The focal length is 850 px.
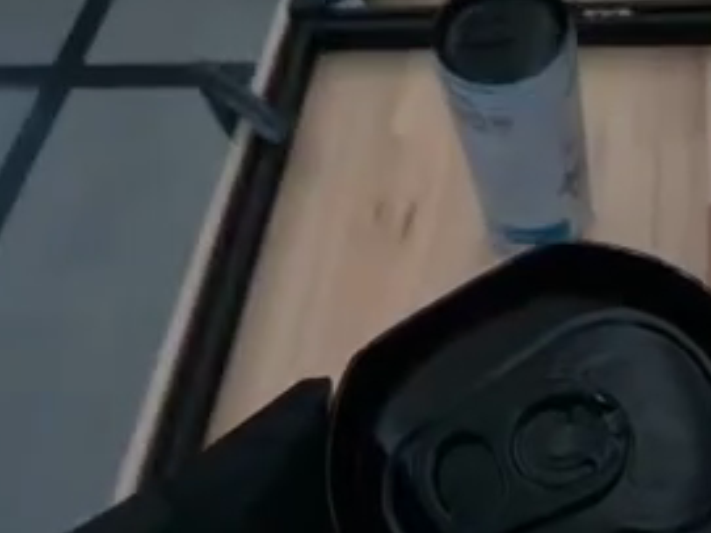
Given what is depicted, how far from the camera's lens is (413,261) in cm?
47.0

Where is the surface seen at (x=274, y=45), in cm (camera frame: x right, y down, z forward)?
(-5.0, -14.2, 56.7)

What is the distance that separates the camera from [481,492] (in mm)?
90

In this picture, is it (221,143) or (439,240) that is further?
(221,143)

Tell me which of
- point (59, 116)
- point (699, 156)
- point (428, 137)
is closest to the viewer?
point (699, 156)

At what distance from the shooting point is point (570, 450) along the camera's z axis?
0.292 ft

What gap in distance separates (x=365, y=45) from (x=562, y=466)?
0.503 m

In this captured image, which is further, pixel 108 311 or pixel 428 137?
pixel 108 311

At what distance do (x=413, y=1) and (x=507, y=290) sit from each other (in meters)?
0.498

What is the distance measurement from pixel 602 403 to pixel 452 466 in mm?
18

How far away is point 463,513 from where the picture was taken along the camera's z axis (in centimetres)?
9.0

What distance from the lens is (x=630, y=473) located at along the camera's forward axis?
0.282ft

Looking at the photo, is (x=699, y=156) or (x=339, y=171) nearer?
(x=699, y=156)

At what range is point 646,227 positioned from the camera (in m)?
0.440

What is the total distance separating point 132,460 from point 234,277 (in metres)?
0.110

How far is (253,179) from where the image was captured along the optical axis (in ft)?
1.701

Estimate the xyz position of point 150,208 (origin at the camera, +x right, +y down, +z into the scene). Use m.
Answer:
(-0.385, -0.110, 1.730)

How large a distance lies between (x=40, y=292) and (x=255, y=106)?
4.231 ft

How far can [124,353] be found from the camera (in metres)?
1.562

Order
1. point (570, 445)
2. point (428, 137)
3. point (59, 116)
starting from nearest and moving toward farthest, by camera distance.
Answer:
point (570, 445)
point (428, 137)
point (59, 116)

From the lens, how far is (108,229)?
172.8cm

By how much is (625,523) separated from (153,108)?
1.889m

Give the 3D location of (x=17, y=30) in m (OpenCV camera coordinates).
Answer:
(-0.779, -0.554, 2.157)
